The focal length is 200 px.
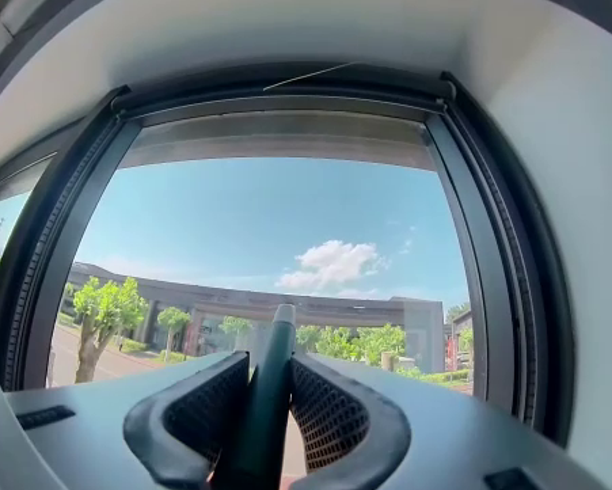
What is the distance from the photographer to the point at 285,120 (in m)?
0.461

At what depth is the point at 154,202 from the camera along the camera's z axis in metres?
0.362

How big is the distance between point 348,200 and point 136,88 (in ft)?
2.254

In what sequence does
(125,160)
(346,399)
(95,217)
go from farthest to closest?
(125,160) → (95,217) → (346,399)

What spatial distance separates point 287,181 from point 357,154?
17.4 cm

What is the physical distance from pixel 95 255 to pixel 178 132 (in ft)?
1.217

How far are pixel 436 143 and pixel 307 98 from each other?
0.303 m

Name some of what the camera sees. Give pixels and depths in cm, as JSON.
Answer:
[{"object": "dark handle", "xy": [261, 425], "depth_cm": 6.9}]

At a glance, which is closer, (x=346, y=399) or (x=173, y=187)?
(x=346, y=399)

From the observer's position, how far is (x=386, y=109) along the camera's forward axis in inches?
16.26

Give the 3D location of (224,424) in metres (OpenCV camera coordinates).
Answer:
(-0.034, 0.083, 0.071)

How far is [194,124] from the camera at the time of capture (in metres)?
0.447

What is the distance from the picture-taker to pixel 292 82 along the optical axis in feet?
1.164

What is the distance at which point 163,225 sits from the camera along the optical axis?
347 mm

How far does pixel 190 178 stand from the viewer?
1.285 feet

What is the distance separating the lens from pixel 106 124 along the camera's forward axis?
0.331 meters

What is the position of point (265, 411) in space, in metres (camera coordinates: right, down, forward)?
(-0.016, 0.077, 0.077)

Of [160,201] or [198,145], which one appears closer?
[160,201]
